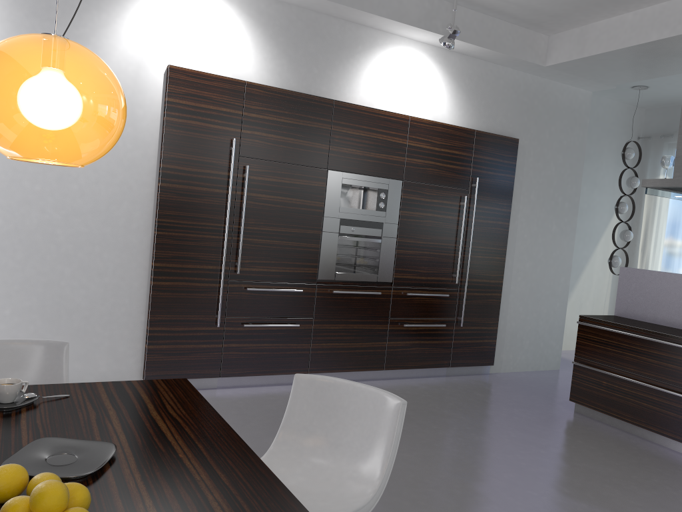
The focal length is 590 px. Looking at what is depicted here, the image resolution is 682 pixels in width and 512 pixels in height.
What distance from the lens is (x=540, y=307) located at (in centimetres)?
663

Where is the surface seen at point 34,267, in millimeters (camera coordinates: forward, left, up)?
(4151, 2151, -82)

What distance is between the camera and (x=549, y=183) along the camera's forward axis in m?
6.51

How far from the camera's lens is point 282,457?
7.72 feet

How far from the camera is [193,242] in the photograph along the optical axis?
461 cm

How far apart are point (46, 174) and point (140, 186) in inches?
25.0

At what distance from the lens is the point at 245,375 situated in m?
4.92

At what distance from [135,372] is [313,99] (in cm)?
263

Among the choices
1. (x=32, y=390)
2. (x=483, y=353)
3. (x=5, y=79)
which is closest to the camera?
(x=5, y=79)

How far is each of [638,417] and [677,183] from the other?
1.99m

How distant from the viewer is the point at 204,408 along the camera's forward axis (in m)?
1.99

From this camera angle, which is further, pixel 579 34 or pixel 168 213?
pixel 579 34

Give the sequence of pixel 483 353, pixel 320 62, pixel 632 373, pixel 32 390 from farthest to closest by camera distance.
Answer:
pixel 483 353 > pixel 320 62 > pixel 632 373 > pixel 32 390

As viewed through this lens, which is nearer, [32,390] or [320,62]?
[32,390]

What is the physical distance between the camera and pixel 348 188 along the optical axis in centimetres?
553

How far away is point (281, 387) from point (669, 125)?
261 inches

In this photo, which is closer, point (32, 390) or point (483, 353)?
point (32, 390)

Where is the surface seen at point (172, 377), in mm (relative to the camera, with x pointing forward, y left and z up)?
(4632, 1319, -953)

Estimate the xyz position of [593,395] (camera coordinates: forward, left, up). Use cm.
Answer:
(498, -213, -117)

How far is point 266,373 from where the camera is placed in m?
5.02

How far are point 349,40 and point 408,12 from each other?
0.55 m

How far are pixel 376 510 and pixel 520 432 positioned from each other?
6.15 ft

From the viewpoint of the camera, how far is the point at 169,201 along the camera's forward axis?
4491mm
